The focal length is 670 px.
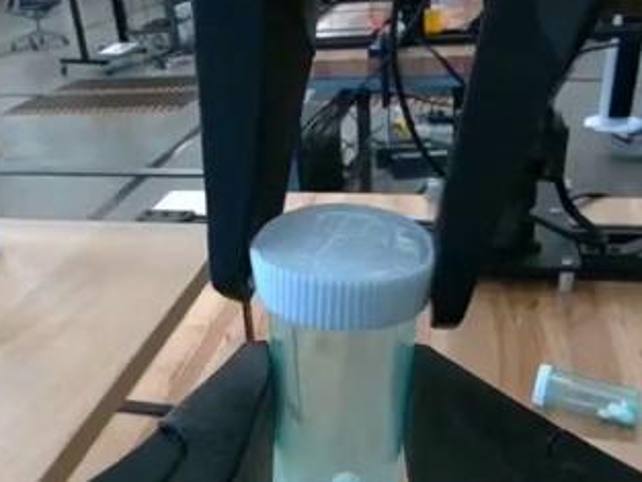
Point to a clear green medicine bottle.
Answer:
(341, 425)

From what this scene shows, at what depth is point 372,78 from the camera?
1609 millimetres

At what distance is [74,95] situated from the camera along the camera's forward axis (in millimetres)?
4735

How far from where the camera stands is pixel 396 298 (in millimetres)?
89

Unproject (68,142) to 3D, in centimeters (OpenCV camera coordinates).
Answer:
(-143.3, -55.8, 371.7)

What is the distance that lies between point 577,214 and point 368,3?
1.584 m

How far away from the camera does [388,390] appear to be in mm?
97

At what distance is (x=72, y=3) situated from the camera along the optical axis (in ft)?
17.550

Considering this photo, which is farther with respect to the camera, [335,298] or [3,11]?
[3,11]

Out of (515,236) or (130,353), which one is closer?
(130,353)

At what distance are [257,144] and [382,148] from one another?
2.654m

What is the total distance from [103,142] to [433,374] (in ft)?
12.556

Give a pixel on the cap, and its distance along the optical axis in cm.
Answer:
(341, 267), 9.0 cm

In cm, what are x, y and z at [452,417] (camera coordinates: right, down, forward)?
(1.6, 2.1, 8.1)

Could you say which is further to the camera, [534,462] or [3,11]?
[3,11]

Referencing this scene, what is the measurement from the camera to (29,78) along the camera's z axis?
4988mm

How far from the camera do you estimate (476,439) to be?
0.074m

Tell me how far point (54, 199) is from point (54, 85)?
2284 millimetres

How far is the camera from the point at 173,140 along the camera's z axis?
11.742 feet
